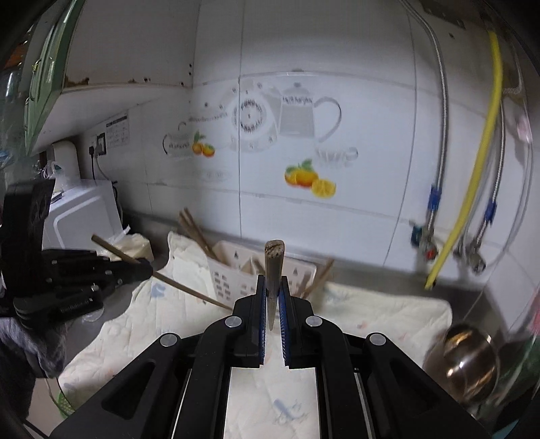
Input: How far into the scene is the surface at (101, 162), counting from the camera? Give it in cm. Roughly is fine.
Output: 61
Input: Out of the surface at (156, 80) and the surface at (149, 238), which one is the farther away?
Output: surface at (149, 238)
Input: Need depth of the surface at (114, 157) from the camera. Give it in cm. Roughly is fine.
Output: 56
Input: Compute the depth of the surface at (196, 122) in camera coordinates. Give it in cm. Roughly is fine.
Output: 40
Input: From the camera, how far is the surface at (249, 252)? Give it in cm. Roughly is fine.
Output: 39
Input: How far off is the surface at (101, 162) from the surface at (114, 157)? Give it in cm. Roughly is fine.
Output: 14
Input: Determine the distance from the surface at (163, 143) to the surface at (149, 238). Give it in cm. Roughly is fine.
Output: 32
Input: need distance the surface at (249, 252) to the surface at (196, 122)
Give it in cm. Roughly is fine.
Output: 31
